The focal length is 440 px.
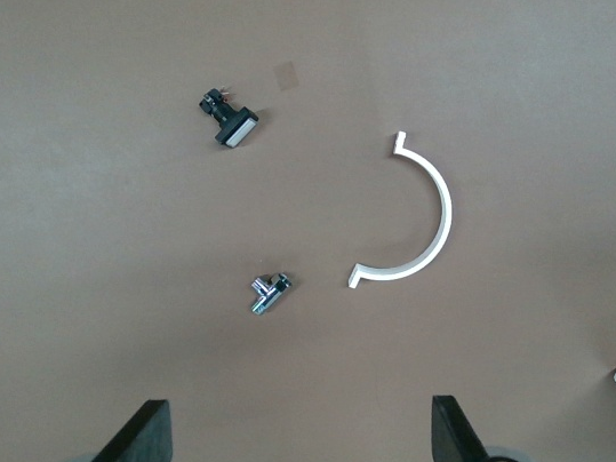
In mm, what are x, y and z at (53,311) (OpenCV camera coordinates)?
(-338, 107, 600)

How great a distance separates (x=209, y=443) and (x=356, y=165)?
1.402ft

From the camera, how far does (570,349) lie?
0.545 meters

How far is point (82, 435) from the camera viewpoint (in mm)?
625

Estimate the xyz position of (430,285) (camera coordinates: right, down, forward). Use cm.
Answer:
(15.4, 6.8, 54.8)

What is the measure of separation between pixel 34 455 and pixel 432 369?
57.0cm

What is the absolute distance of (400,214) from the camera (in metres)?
0.537

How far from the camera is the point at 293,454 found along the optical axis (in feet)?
1.980

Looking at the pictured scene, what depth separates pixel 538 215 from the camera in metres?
0.522

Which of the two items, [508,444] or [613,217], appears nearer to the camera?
[613,217]

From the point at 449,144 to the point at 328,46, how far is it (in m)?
0.182

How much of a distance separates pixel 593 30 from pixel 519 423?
492 mm

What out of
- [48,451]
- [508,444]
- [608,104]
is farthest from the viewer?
[48,451]

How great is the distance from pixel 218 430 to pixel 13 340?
303 mm

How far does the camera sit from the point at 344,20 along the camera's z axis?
0.508m

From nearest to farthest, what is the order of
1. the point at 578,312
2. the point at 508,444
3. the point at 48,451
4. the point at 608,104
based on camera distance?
the point at 608,104 → the point at 578,312 → the point at 508,444 → the point at 48,451

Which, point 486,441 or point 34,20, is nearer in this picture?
point 34,20

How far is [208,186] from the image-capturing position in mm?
553

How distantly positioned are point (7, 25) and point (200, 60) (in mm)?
231

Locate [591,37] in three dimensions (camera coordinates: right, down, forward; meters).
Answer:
(0.321, -0.219, 0.485)

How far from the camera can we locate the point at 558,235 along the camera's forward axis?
0.523m

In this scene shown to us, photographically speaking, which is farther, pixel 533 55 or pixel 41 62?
pixel 41 62

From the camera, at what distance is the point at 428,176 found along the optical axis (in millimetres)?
526
